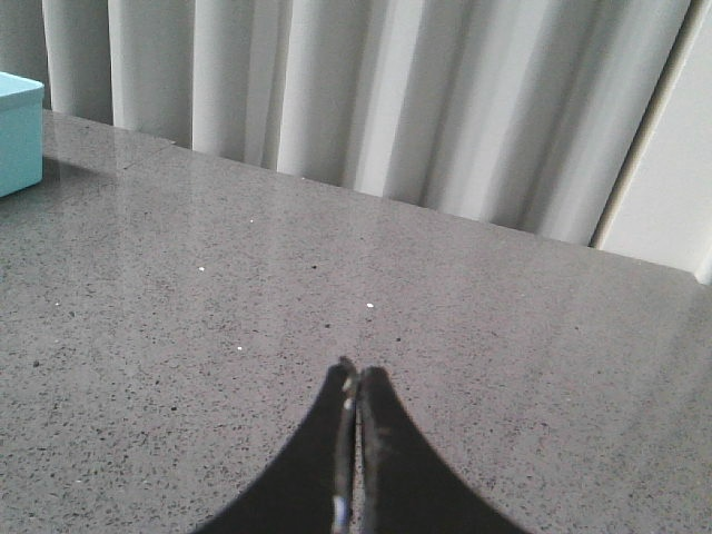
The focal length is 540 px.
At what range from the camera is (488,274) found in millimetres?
569

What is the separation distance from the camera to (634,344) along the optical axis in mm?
496

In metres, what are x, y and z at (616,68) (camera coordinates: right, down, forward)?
(0.274, -0.200, 0.587)

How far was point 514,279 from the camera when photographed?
56.6cm

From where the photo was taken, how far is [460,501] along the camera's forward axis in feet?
0.222

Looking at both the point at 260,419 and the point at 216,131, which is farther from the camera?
the point at 216,131

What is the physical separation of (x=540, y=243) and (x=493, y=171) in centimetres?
10.2

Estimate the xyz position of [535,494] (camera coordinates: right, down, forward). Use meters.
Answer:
(0.107, 0.146, 0.336)

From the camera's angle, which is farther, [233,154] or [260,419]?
[233,154]

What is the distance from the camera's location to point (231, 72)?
691 millimetres

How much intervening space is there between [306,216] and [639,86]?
0.382 meters

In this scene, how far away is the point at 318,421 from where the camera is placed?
8.8 centimetres

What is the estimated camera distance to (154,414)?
342 mm

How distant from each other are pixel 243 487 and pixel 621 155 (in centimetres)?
53.5

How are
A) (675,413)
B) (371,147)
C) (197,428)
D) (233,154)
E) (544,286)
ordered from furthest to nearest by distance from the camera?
1. (233,154)
2. (371,147)
3. (544,286)
4. (675,413)
5. (197,428)

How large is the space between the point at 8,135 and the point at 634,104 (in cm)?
63.1

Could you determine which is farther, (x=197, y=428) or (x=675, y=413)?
(x=675, y=413)

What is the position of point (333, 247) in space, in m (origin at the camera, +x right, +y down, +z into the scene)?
(-0.028, -0.008, 0.566)

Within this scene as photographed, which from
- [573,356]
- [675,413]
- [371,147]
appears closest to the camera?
[675,413]

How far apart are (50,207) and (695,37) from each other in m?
0.662

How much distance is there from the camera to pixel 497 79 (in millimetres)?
619

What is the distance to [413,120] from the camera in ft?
2.153

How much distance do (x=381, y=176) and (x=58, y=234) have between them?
0.365 meters
